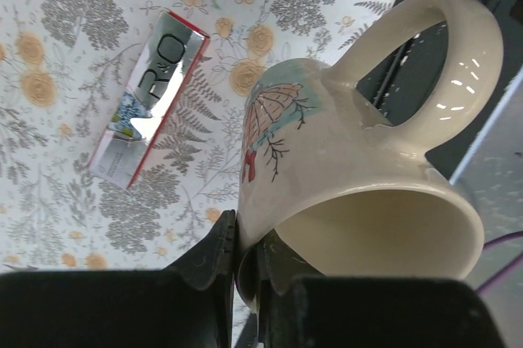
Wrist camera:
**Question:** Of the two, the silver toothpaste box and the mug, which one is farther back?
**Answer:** The silver toothpaste box is further away.

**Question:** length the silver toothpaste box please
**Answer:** 0.185 m end to end.

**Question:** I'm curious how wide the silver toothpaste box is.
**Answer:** I'd estimate 0.050 m.

